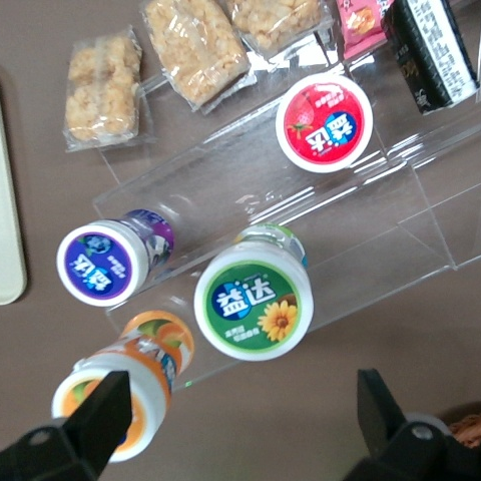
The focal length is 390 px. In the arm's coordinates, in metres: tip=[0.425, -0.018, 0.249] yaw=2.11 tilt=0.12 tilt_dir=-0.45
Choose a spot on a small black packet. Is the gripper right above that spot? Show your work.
Small black packet: at (420, 27)
Where the gripper would land: (258, 340)
Error right in the image ~ 0.090 m
Error up in the image ~ 0.160 m
Image right, in the arm's axes = (cos(yaw), sin(yaw)) = (cos(2.11), sin(2.11)) = (-0.513, 0.858)
Image up, in the arm's axes = (-sin(yaw), cos(yaw)) = (-0.858, -0.513)
Move = error right * image right + error up * image up = 0.090 * (-0.513, 0.858) + 0.160 * (-0.858, -0.513) = (-0.183, -0.005) m
New position = tip + move = (0.425, -0.018) + (-0.183, -0.005) = (0.242, -0.023) m
Length of the move = sqrt((-0.183)**2 + (-0.005)**2) = 0.183 m
Lined up (within 0.02 m)? 0.183 >= 0.02, so no
